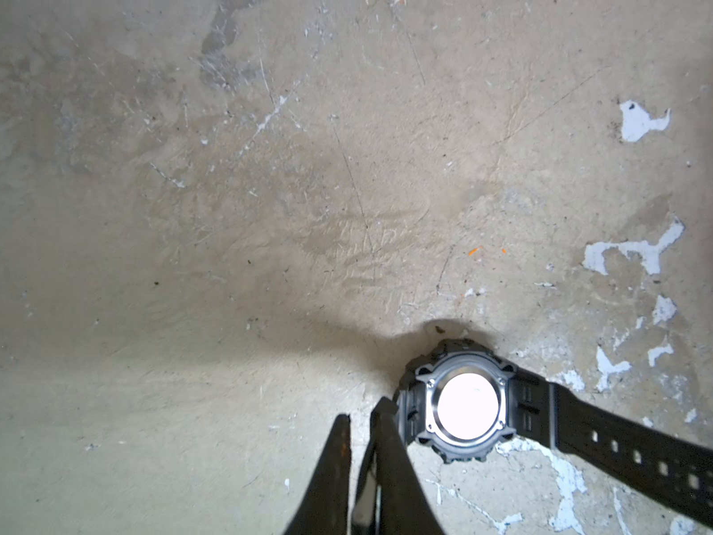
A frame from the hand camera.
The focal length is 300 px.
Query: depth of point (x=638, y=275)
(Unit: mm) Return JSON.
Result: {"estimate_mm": 161}
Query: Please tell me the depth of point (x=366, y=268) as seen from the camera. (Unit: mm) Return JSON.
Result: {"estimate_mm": 154}
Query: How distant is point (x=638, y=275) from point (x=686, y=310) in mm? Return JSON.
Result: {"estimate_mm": 35}
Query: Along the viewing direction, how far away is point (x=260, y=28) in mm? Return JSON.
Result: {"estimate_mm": 149}
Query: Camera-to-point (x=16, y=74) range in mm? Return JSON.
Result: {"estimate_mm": 144}
